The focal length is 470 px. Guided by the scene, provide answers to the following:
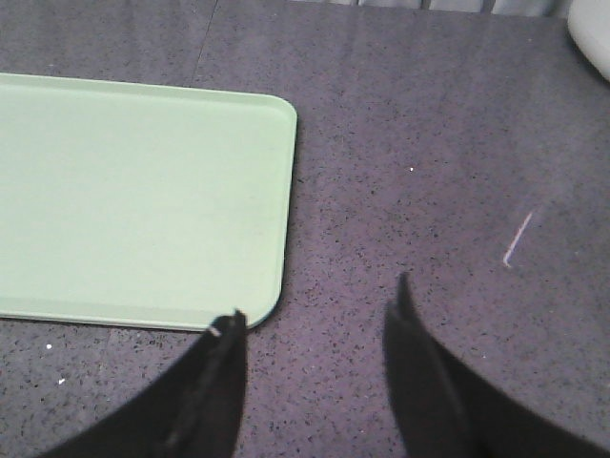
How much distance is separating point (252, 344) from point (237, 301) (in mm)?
34

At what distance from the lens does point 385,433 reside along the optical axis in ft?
0.924

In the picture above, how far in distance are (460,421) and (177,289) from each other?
29.0cm

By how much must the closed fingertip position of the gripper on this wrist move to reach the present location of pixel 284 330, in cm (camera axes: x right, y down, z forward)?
(-1.5, 4.5, 20.5)

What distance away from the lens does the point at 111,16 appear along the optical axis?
58.2 cm

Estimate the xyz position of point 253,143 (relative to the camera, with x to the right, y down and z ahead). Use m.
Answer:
(-0.046, -0.070, 0.442)

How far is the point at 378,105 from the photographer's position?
497mm

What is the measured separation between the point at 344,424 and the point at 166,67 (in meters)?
0.412

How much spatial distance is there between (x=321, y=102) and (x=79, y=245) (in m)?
0.274

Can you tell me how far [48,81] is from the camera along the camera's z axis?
0.474m

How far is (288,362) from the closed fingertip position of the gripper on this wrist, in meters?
0.201

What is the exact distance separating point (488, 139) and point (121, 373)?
1.270ft

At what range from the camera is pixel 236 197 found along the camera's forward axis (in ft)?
1.301

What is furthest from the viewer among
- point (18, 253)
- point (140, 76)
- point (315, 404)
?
point (140, 76)

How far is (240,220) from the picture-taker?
0.380 m

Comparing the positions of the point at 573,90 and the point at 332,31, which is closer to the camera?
the point at 573,90

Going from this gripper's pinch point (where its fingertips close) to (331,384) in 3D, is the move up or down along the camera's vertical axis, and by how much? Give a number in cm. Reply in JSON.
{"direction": "down", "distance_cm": 7.4}

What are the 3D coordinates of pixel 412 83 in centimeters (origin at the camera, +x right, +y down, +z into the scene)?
(12.3, -15.0, 52.7)

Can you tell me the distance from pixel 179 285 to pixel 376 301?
0.142 meters

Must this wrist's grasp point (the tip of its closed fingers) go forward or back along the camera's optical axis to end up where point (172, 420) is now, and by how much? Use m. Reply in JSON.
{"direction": "back", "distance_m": 0.046}

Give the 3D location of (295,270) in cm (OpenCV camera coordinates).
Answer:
(-0.5, 4.0, 35.4)

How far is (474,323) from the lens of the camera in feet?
1.094

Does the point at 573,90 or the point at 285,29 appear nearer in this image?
the point at 573,90

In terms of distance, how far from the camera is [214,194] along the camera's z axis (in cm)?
39.7

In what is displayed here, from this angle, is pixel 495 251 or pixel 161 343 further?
pixel 495 251

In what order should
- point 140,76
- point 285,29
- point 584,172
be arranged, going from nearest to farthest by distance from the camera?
point 584,172 < point 140,76 < point 285,29

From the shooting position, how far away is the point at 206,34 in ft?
1.868
